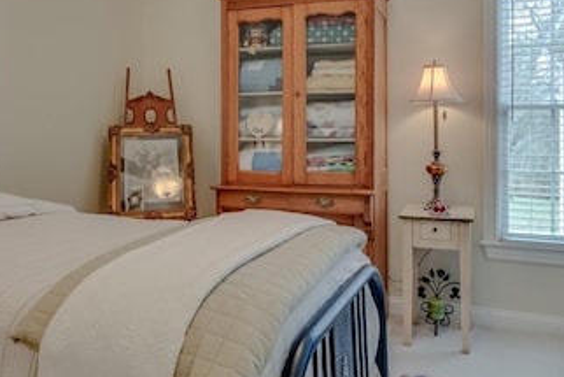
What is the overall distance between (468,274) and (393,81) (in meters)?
1.27

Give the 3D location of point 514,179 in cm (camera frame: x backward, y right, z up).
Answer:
(-324, 140, 6)

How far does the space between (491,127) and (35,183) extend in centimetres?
278

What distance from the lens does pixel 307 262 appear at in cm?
160

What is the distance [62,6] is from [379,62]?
2048 millimetres

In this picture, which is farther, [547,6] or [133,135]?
[133,135]

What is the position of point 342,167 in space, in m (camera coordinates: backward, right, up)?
(-3.26, 0.37, 0.14)

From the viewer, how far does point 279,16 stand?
10.6ft

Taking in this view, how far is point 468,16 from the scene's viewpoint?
3.21 m

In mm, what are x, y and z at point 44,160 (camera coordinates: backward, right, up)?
(-3367, -1459, 185)

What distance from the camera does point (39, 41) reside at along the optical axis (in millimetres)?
3248

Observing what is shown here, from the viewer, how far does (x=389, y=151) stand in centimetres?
351

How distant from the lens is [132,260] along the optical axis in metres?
1.48

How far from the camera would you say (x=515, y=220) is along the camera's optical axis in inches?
129

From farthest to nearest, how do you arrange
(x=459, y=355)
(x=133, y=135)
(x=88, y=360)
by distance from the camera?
(x=133, y=135) → (x=459, y=355) → (x=88, y=360)

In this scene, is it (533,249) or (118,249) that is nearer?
(118,249)

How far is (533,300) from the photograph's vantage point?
10.8 ft

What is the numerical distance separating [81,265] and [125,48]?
271 cm

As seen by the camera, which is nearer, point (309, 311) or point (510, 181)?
point (309, 311)

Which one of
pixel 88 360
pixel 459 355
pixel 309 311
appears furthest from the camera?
pixel 459 355

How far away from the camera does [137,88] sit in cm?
411

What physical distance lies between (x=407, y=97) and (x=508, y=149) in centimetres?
69

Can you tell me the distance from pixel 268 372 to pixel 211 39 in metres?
3.07
